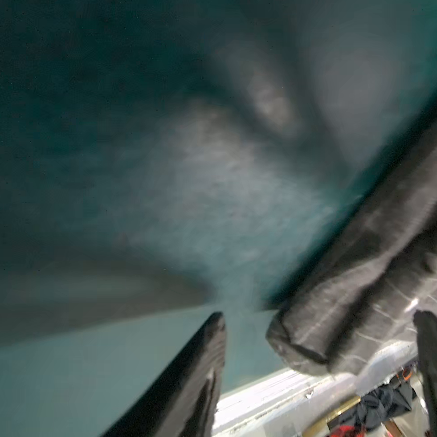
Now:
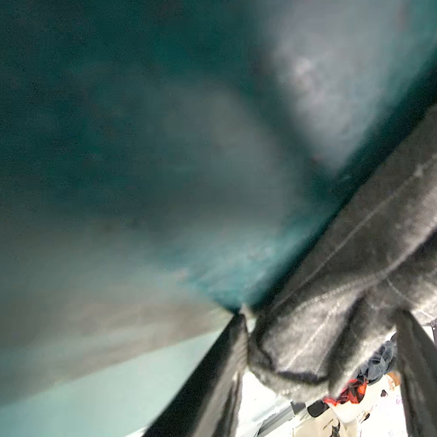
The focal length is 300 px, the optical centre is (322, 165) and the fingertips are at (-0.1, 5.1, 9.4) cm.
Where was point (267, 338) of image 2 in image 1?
[288, 314]
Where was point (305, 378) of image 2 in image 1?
[313, 356]
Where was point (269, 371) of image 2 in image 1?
[286, 343]
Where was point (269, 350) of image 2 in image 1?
[288, 325]
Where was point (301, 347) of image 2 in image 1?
[314, 324]
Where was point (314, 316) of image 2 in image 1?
[327, 297]
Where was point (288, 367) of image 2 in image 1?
[301, 341]
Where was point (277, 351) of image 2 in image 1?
[295, 326]
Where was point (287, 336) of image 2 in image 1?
[304, 312]
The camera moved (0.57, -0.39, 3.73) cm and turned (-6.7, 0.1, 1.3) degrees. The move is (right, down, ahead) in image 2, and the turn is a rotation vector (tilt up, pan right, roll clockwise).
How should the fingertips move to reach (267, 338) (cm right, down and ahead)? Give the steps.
Same point in image 1: (288, 314)
Lens distortion: small
Without the rotation = (288, 314) rotated by (6.7, -0.1, -1.3) degrees = (292, 273)
Parallax in y = 273 - 338 = -65 px
Pixels from centre = 273 - 165 = 108 px
Depth = (focal length * move down - pixels from centre * move ahead) / parallax = (300 * (-0.39) - 108 * 3.73) / (-65) = (-117 - 402.84) / (-65) = -519.84 / (-65) = 8.0 cm
Right of the camera: about -1.5 cm
Down from the camera: about 4.3 cm
From the fingertips = (right, down, depth) - fingertips = (-1.5, 4.3, 8.0) - (-0.1, 5.1, 9.4) = (-1.4, -0.8, -1.4) cm
Would the fingertips close on that exact spot? maybe
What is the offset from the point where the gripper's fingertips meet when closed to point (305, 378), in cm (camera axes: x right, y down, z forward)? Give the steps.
Same point in image 1: (313, 356)
Lens distortion: small
Without the rotation = (313, 356) rotated by (6.7, -0.1, -1.3) degrees = (317, 310)
Parallax in y = 310 - 378 = -68 px
Pixels from centre = 310 - 165 = 145 px
Depth = (focal length * move down - pixels from centre * move ahead) / parallax = (300 * (-0.39) - 145 * 3.73) / (-68) = (-117 - 540.85) / (-68) = -657.85 / (-68) = 9.7 cm
Right of the camera: about -0.5 cm
Down from the camera: about 6.4 cm
From the fingertips = (right, down, depth) - fingertips = (-0.5, 6.4, 9.7) - (-0.1, 5.1, 9.4) = (-0.4, 1.3, 0.3) cm
Would the fingertips close on that exact spot? maybe
